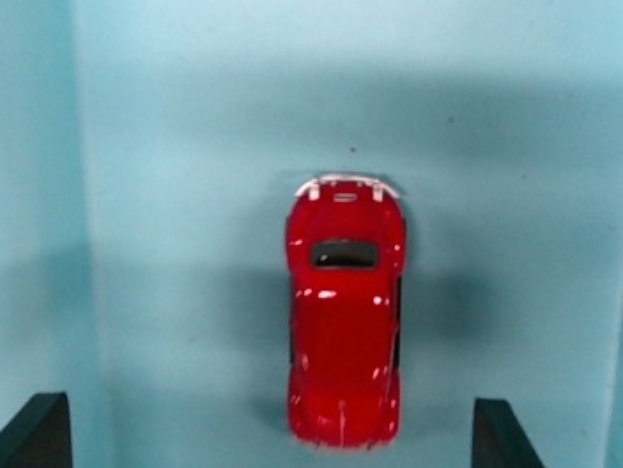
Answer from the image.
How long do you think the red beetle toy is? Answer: I'd say 10.3 cm.
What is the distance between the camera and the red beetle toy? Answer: It's about 24.7 cm away.
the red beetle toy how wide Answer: 4.0 cm, roughly.
